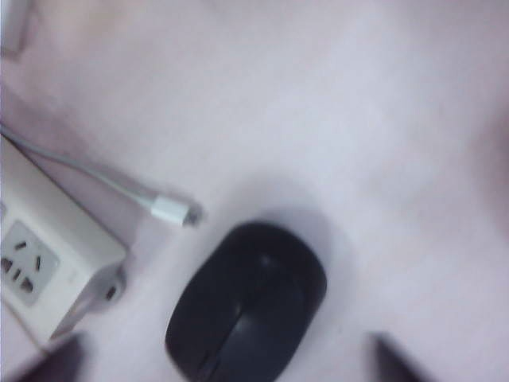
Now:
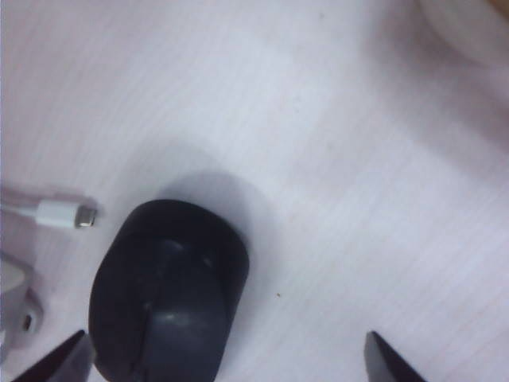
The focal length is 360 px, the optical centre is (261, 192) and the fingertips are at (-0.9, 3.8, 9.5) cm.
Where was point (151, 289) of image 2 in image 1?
[243, 292]
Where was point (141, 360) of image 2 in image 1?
[218, 354]
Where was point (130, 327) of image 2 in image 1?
[217, 322]
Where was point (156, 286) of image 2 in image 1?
[250, 292]
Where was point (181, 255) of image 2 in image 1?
[275, 270]
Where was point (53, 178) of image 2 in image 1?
[173, 179]
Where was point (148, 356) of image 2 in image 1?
[224, 352]
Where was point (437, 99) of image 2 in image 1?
out of view
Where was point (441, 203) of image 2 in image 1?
out of view
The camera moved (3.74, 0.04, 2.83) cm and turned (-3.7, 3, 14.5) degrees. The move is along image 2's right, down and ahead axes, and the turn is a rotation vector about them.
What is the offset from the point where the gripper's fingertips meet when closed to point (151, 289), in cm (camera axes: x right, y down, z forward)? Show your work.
In image 1: (243, 292)
Lens distortion: small
Without the rotation = (243, 292) rotated by (3.7, -3, -14.5) degrees = (247, 271)
Disparity in x = 247 − 151 = 96 px
Pixels from centre = 247 − 261 = -14 px
Depth = (focal length × move right − pixels from centre × move ahead) / disparity = (360 × 3.74 − (-14) × 2.83) / 96 = (1346.4 − (-39.62)) / 96 = 1386.02 / 96 = 14.4 cm
Right of the camera = (x − centre x) × depth / focal length = (151 − 261) × 14.4 / 360 = -4.4 cm
Down from the camera = (y − centre y) × depth / focal length = (289 − 192) × 14.4 / 360 = 3.9 cm
From the fingertips = (right, down, depth) − fingertips = (-4.4, 3.9, 14.4) − (-0.9, 3.8, 9.5) = (-3.5, 0.1, 4.9) cm
Would the fingertips close on that exact spot? no
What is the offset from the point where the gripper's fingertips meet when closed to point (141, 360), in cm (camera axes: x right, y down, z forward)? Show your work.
In image 1: (218, 354)
Lens distortion: small
Without the rotation = (218, 354) rotated by (3.7, -3, -14.5) degrees = (239, 335)
Disparity in x = 239 − 141 = 98 px
Pixels from centre = 239 − 261 = -22 px
Depth = (focal length × move right − pixels from centre × move ahead) / disparity = (360 × 3.74 − (-22) × 2.83) / 98 = (1346.4 − (-62.26)) / 98 = 1408.66 / 98 = 14.4 cm
Right of the camera = (x − centre x) × depth / focal length = (141 − 261) × 14.4 / 360 = -4.8 cm
Down from the camera = (y − centre y) × depth / focal length = (360 − 192) × 14.4 / 360 = 6.7 cm
From the fingertips = (right, down, depth) − fingertips = (-4.8, 6.7, 14.4) − (-0.9, 3.8, 9.5) = (-3.9, 2.9, 4.9) cm
Would the fingertips close on that exact spot? no
